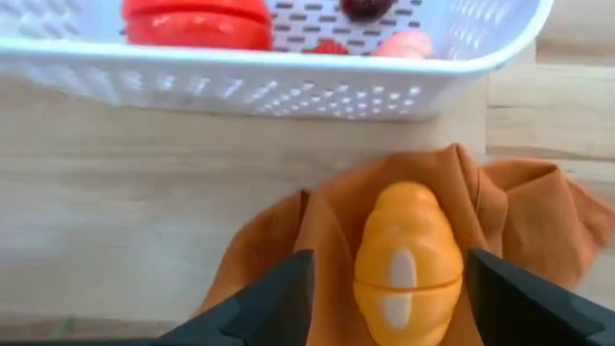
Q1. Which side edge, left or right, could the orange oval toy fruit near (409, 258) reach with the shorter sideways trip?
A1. right

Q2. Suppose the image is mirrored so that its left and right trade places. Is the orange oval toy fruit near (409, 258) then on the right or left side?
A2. left

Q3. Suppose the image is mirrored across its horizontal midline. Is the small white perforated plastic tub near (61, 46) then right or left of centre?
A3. left

